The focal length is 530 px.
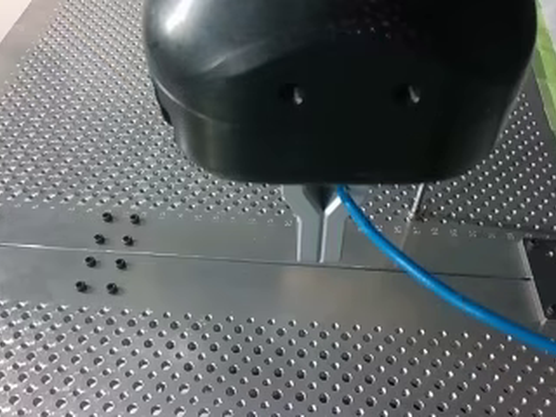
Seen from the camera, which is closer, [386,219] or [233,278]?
[233,278]

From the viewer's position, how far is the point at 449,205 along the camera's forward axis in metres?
0.599

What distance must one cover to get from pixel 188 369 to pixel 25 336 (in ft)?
0.504

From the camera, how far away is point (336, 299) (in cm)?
51.2

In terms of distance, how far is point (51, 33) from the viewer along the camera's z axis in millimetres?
824

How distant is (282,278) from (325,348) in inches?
3.37

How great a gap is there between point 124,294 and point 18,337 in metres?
0.099

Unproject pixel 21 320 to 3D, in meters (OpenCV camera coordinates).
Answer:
(-0.239, 0.105, 0.492)

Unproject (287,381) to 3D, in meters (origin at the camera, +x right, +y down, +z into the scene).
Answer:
(0.008, 0.151, 0.456)

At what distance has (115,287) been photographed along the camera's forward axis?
51.5 cm

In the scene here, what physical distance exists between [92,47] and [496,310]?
2.172 feet

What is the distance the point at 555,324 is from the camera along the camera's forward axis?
49.7 centimetres

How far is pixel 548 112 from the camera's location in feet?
2.346

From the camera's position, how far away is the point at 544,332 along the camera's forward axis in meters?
0.492

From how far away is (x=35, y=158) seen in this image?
2.099ft

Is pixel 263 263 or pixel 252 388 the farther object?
pixel 263 263

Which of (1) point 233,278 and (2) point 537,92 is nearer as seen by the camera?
(1) point 233,278
